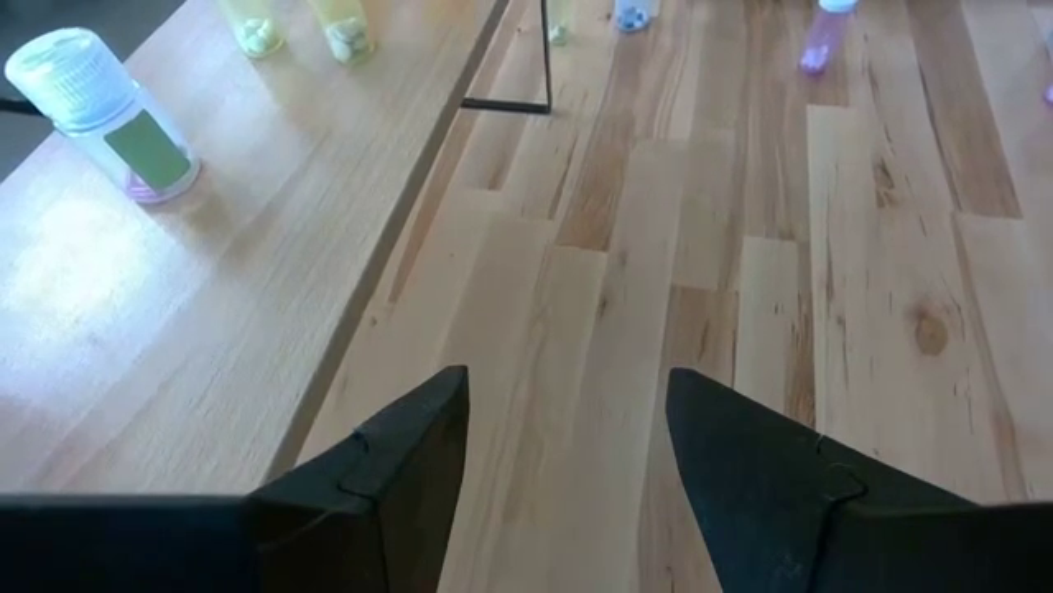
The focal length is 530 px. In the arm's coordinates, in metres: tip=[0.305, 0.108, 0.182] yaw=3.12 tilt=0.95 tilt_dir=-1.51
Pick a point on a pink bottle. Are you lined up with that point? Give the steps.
Pink bottle: pixel (102, 116)
Spot straight below the gripper: (595, 555)
Error right in the image ≈ -0.167 m
Error up in the image ≈ 0.117 m
Image right, in the arm's axes = (cos(yaw), sin(yaw)) = (cos(3.12), sin(3.12)) = (-1.000, 0.022)
Image up, in the arm's axes = (-sin(yaw), cos(yaw)) = (-0.022, -1.000)
Move = error right × image right + error up × image up = -0.167 × (-1.000, 0.022) + 0.117 × (-0.022, -1.000) = (0.164, -0.121) m
New position = tip + move = (0.305, 0.108) + (0.164, -0.121) = (0.469, -0.013) m
Distance to move = √(0.164² + (-0.121)²) = 0.204 m
Lined up (within 0.02 m)? 0.204 ≥ 0.02, so no
